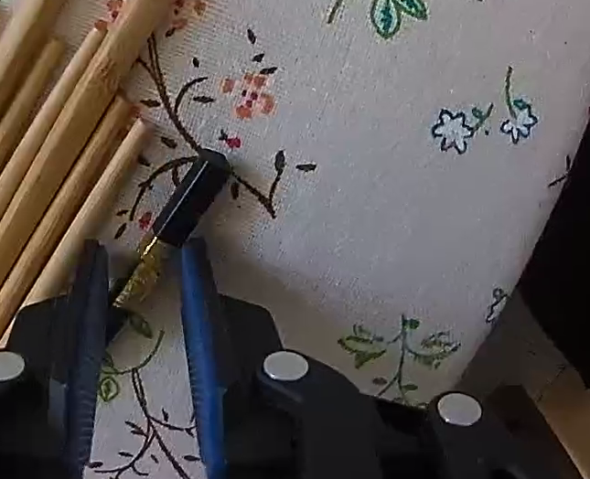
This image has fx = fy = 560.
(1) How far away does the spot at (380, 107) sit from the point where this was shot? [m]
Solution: Roughly 0.113 meters.
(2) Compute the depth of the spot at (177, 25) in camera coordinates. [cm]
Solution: 10.7 centimeters, roughly.
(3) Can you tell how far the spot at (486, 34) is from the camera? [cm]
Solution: Roughly 10.7 centimeters from the viewpoint.
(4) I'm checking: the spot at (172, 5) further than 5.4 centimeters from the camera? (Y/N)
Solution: Y
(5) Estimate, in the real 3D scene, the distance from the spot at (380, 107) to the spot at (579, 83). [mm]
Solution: About 48 millimeters.
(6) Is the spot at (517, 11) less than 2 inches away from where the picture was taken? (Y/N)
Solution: N
